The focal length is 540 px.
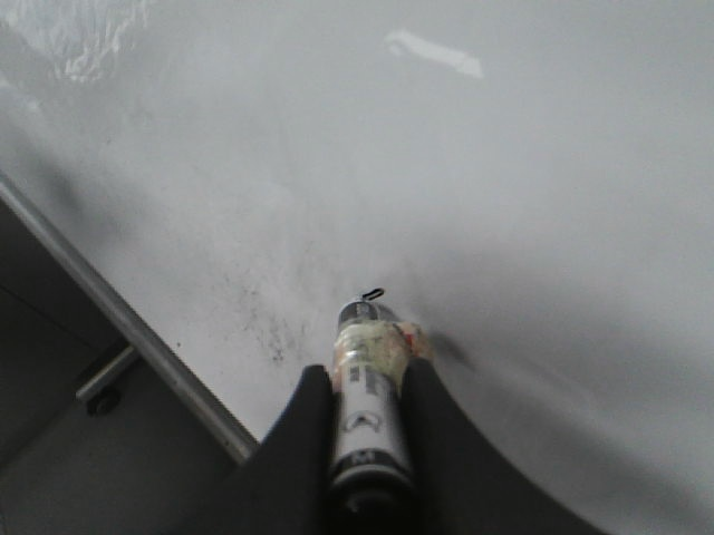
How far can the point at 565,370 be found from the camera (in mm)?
171

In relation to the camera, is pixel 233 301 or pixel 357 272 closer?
pixel 357 272

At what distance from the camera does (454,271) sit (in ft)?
0.619

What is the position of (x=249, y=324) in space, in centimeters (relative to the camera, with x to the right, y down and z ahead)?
(-5.4, 3.4, 26.5)

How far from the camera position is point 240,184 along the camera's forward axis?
25.0 centimetres

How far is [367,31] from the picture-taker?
19.7 cm

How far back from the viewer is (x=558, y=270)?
0.168m

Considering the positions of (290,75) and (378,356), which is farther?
(290,75)

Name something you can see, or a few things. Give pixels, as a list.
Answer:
- small stroke (373, 294)

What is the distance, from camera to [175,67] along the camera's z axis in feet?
0.877

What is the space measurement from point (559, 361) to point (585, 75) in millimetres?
86

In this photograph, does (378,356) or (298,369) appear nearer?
(378,356)

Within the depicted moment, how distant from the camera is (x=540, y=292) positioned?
0.172 metres

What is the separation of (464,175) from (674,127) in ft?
0.199

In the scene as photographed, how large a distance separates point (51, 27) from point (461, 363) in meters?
0.330

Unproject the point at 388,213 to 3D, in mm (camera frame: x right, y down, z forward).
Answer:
(10, -16, 201)

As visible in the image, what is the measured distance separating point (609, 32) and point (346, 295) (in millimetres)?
128

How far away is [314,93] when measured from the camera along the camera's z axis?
0.214 metres
